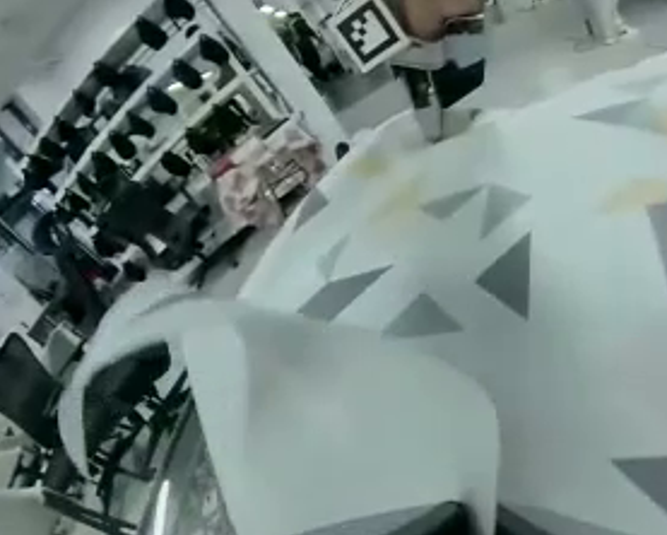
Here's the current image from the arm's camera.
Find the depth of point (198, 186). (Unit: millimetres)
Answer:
3064
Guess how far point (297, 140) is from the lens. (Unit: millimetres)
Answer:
1644
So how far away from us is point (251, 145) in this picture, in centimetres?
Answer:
163.4
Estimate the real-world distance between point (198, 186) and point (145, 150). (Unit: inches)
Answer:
19.8
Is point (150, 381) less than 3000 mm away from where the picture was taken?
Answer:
Yep.
